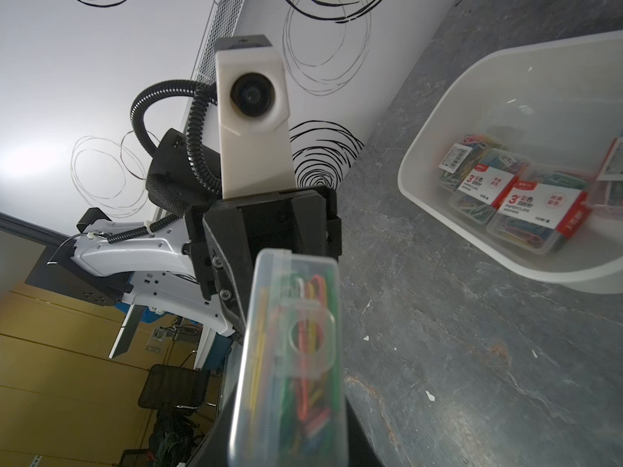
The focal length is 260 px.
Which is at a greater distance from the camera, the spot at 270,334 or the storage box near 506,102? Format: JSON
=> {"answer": "storage box near 506,102"}
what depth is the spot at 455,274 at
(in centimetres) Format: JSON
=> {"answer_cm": 31.6}
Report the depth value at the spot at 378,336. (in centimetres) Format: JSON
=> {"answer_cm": 37.9}
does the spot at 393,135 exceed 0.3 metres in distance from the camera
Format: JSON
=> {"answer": true}
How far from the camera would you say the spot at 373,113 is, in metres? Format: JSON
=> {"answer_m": 0.660}
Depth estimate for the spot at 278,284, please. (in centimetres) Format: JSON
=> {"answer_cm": 7.0}
